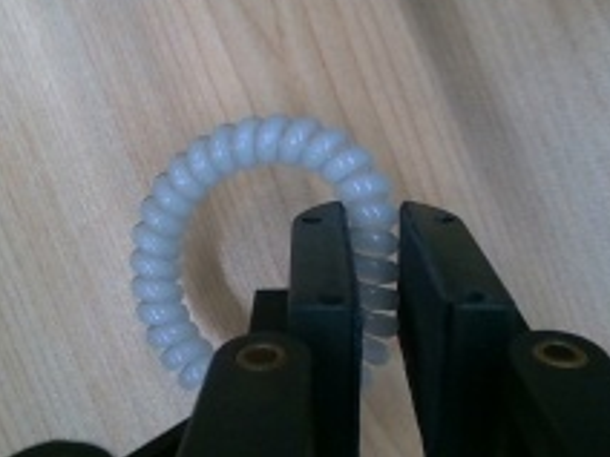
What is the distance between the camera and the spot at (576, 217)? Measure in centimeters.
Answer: 12.8 cm.
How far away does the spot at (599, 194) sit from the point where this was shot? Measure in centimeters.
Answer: Maybe 12.8 cm.
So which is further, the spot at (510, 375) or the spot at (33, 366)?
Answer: Farther: the spot at (33, 366)
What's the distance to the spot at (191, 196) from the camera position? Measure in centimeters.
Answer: The spot at (191, 196) sits about 10.5 cm away.
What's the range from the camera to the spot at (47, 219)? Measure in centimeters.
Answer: Its depth is about 13.5 cm.
